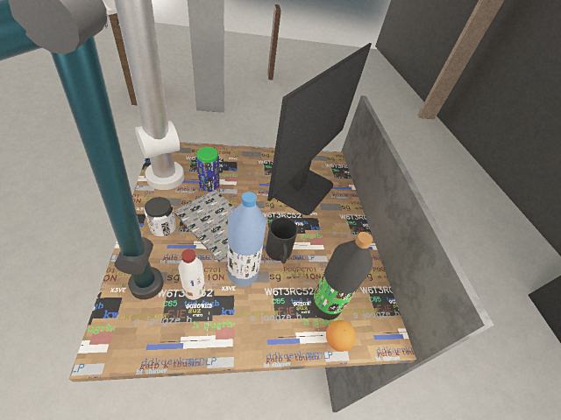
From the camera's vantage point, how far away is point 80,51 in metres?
0.329

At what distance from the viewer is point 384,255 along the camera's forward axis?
3.016 feet

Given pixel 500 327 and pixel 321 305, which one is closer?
pixel 321 305

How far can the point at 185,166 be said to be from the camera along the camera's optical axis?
3.629ft

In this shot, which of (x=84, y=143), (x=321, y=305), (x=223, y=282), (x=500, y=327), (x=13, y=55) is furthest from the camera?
(x=500, y=327)

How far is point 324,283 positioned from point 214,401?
99.2 cm

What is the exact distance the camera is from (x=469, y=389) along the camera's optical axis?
4.856ft

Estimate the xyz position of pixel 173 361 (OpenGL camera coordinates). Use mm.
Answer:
(-244, -346, -669)

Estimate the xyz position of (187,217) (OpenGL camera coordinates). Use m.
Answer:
(-0.297, -0.024, -0.935)

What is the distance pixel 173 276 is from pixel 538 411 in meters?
1.890

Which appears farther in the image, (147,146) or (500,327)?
(500,327)

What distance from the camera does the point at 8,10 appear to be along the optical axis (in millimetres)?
291

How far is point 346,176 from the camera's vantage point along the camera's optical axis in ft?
3.931

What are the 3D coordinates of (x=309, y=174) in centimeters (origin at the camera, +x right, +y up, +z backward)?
(11.6, 14.0, -115.9)

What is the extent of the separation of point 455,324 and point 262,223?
462 millimetres

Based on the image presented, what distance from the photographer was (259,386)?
4.478ft

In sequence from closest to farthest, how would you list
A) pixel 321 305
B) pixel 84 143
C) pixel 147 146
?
pixel 84 143
pixel 321 305
pixel 147 146

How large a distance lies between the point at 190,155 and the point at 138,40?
20.56 inches

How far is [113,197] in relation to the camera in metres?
0.496

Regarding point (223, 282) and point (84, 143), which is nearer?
point (84, 143)

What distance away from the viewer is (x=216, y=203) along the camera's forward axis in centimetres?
99.1

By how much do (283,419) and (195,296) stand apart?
91.1 centimetres

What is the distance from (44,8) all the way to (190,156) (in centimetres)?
87.4
